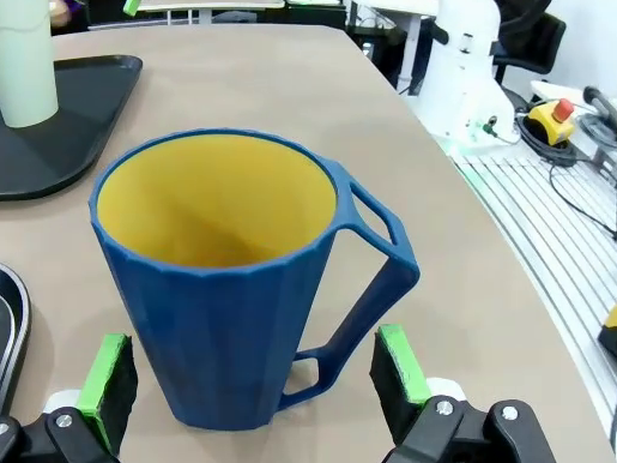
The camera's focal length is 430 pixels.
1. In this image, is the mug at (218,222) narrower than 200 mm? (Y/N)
Y
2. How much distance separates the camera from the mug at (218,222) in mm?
The camera is 180 mm from the mug at (218,222).
